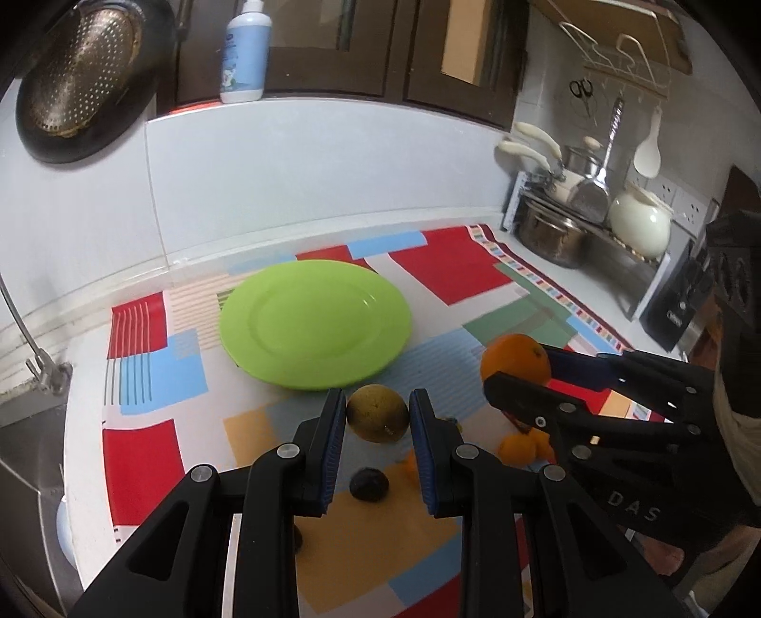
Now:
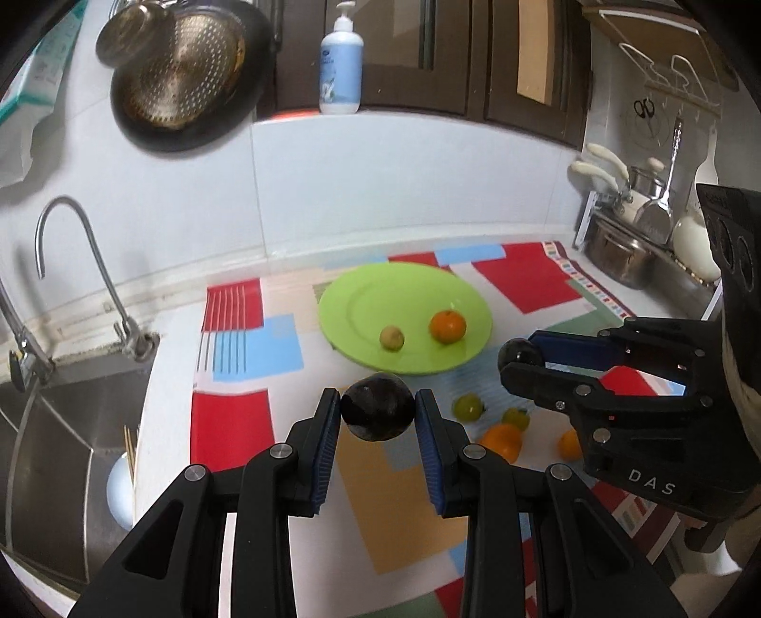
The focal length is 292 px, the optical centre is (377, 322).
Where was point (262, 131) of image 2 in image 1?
[157, 128]
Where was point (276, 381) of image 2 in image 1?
[181, 409]
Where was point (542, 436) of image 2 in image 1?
[479, 443]
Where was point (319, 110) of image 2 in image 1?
[220, 100]
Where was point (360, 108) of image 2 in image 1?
[264, 95]
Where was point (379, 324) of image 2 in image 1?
[286, 332]
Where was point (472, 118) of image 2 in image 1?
[390, 100]
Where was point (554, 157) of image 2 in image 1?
[480, 137]
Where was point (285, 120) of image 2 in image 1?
[182, 114]
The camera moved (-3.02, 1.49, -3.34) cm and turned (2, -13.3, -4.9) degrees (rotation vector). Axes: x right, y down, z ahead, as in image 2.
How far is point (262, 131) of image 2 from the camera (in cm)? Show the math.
Match in image 1: (157, 128)
Lens distortion: too large to triangulate
Estimated depth ≈ 29.9 cm
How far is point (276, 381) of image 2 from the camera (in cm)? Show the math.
Match in image 1: (181, 409)
Lens distortion: too large to triangulate
Estimated depth ≈ 29.1 cm
